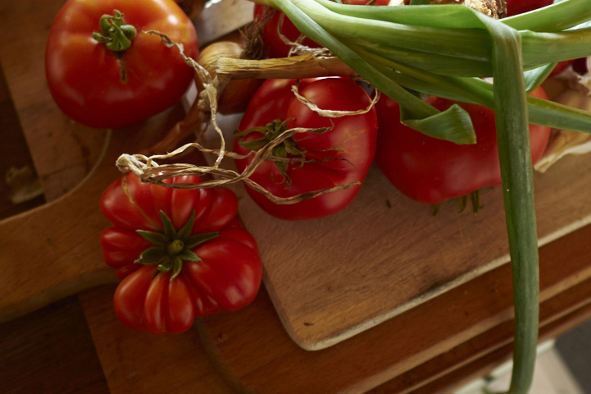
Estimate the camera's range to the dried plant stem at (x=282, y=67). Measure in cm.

41.4

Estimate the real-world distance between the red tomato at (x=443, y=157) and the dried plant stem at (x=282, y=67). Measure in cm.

9.7

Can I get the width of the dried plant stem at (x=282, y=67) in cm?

1.0

